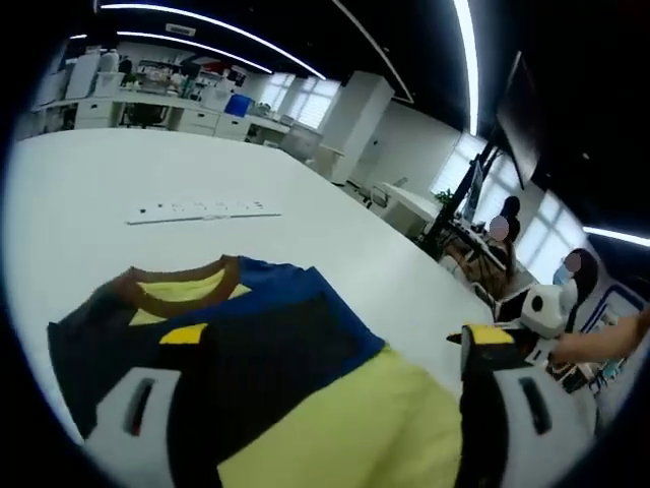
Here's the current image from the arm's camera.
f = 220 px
The long white strip at 203,211 appears at a camera distance of 30.3 centimeters.
The shirt at 255,346 has a depth from the camera of 17.0 centimeters.
The camera sees the spot at 369,108 at a depth of 381.7 centimeters.
